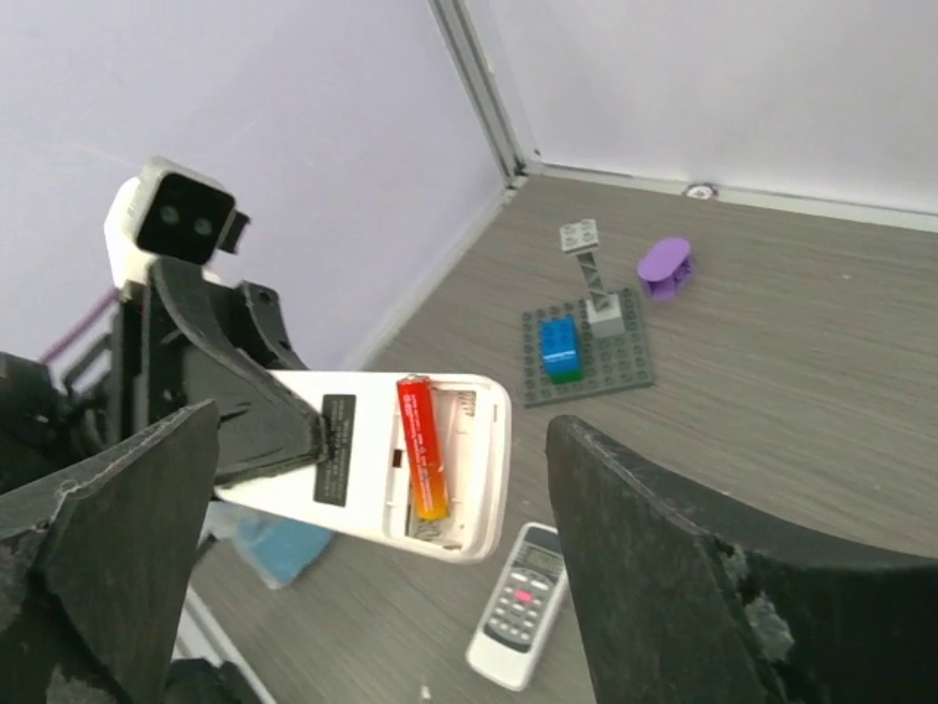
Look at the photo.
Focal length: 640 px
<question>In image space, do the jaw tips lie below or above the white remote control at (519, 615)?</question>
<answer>above</answer>
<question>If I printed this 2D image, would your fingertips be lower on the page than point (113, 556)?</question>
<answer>no</answer>
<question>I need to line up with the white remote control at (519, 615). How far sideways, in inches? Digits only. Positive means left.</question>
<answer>-4.2</answer>
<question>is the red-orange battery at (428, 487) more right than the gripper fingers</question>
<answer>yes</answer>
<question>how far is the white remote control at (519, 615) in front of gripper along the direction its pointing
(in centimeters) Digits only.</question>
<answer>8.3</answer>
